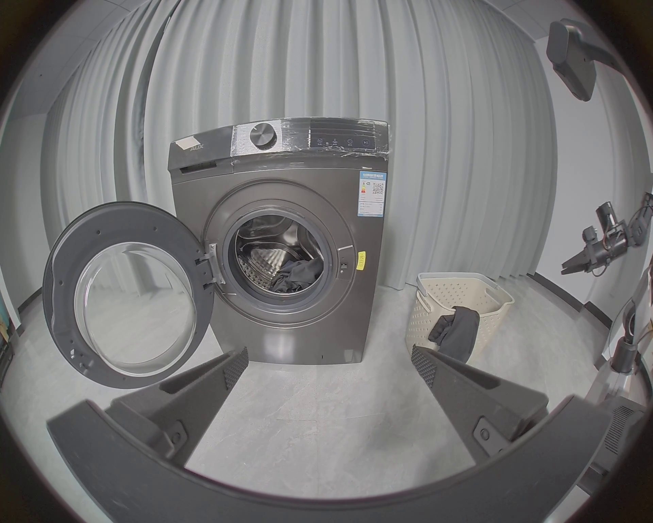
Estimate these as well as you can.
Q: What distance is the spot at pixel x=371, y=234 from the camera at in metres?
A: 0.455
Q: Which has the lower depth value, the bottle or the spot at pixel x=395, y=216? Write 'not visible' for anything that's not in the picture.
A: not visible
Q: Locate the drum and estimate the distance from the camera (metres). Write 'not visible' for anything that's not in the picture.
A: x=262, y=262, 0.814 metres
